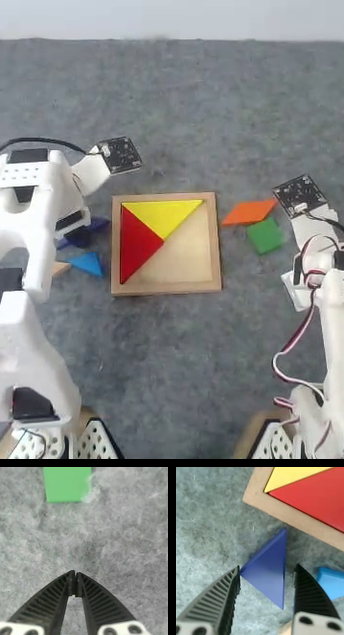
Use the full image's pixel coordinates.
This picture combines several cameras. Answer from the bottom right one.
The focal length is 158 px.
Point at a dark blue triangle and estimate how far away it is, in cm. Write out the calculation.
Position in the image: (267, 572)
Endpoints: (242, 567), (284, 569)
Size in pixels = √((284 - 242)² + (569 - 567)²) = 42 px
Physical size ≈ 3.2 cm
Depth = focal length · physical size / size in pixels = 158 · 3.2 / 42 = 12.0 cm
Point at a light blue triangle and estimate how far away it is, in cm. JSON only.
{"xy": [335, 580], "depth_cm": 11.0}
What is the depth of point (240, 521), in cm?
11.1
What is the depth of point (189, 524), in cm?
11.8
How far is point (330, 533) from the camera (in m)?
0.10
